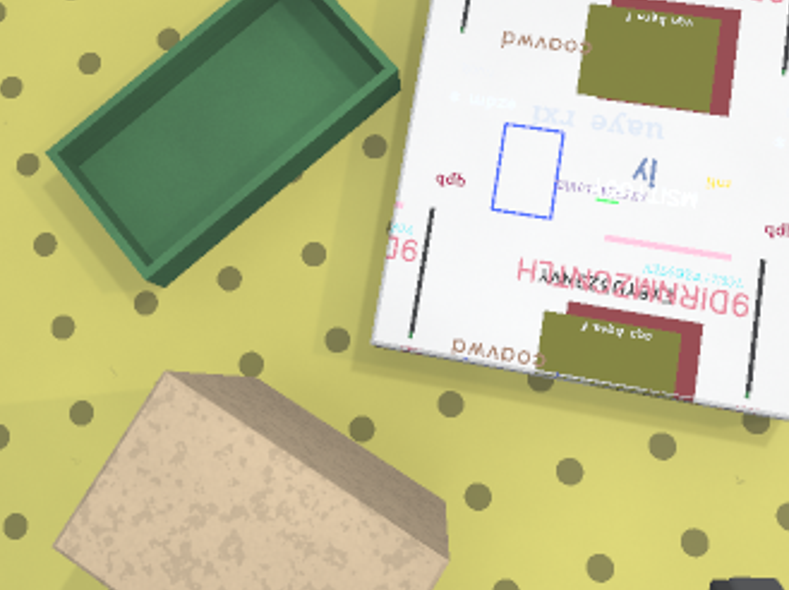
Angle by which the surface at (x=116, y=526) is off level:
0°
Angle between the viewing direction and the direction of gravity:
6°
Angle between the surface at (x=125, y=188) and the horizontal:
0°
